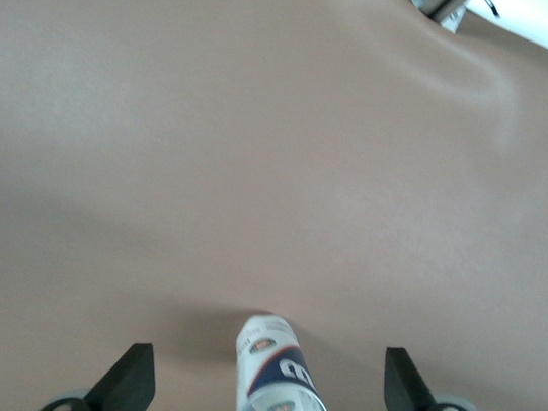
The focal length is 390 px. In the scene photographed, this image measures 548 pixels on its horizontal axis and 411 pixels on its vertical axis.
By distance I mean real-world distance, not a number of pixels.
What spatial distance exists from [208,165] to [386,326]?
1.045ft

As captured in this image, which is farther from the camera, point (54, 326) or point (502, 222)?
point (502, 222)

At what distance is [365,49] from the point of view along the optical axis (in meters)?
0.508

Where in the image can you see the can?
(279,403)

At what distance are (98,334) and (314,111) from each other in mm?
389

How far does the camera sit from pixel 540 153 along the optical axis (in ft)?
1.748

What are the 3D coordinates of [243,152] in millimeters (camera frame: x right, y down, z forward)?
(-37, -66, 499)

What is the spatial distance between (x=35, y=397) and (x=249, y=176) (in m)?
0.378

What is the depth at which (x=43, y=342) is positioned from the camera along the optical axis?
0.485m

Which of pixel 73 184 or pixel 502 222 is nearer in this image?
pixel 73 184

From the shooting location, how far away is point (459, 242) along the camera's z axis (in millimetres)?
527

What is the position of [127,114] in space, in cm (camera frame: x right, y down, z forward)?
(-17.7, -10.9, 48.7)

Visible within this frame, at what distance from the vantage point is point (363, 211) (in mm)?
514

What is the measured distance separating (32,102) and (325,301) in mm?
431

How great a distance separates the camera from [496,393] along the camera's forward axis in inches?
21.10

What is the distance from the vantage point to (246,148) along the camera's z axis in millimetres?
500

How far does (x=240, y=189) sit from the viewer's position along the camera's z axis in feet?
1.641
